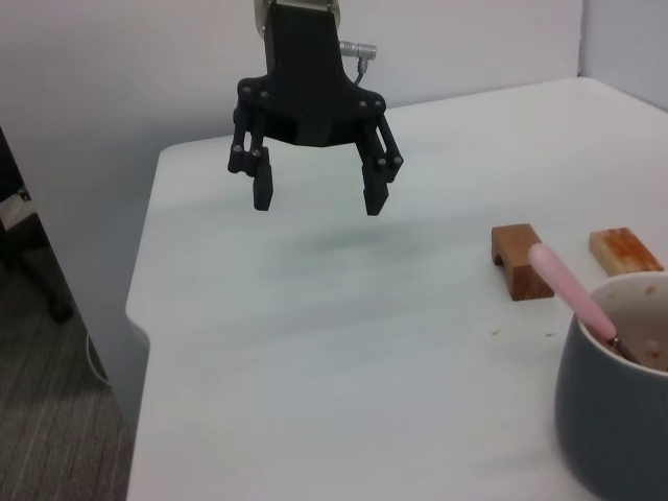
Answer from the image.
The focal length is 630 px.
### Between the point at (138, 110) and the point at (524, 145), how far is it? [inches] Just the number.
19.7

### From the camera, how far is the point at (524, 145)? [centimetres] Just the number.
70.1

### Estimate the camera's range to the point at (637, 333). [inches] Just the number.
13.0

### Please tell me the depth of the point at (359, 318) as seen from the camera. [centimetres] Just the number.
45.4

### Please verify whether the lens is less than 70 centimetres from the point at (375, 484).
yes

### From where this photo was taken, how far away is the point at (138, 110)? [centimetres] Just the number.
85.0

